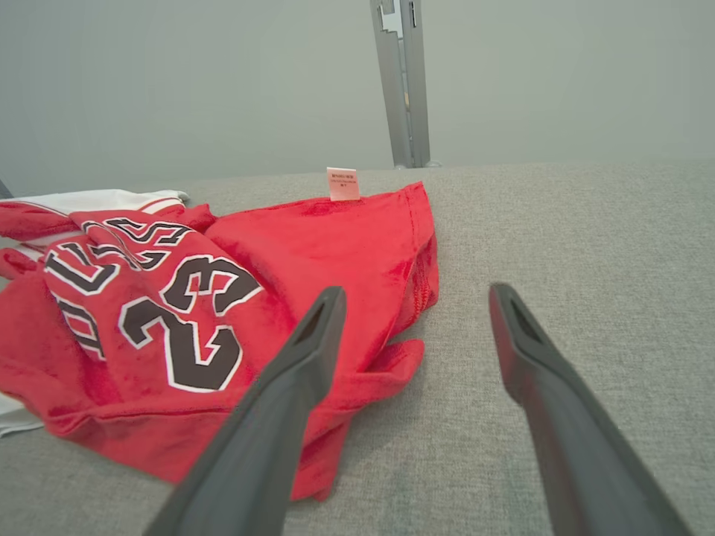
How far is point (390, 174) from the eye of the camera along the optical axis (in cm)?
40.4

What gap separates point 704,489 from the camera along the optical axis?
0.410ft

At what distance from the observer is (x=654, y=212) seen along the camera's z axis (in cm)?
25.9

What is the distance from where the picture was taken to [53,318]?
0.749 feet

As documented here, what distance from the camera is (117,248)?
26.7 cm

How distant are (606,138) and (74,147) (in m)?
1.083

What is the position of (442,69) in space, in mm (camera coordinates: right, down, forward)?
(144, -333, 604)

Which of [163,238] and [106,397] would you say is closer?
[106,397]

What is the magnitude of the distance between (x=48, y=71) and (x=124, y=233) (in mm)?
727

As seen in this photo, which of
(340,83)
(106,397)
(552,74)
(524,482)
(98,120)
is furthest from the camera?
(98,120)

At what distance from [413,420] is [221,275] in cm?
15.4

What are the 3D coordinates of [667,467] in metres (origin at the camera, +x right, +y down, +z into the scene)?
(0.128, 0.083, 0.134)

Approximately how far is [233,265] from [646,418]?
0.247 metres

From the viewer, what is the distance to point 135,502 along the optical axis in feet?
0.585

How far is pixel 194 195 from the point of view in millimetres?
446

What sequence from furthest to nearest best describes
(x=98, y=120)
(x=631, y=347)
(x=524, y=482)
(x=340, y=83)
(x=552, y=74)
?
(x=98, y=120), (x=340, y=83), (x=552, y=74), (x=631, y=347), (x=524, y=482)

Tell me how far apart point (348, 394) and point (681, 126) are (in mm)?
743

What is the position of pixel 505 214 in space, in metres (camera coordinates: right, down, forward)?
(0.123, -0.044, 0.291)

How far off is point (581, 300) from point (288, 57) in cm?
63.5

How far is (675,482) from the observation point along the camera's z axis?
0.425 feet

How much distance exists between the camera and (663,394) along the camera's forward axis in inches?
6.08

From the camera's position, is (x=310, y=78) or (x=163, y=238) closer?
(x=163, y=238)
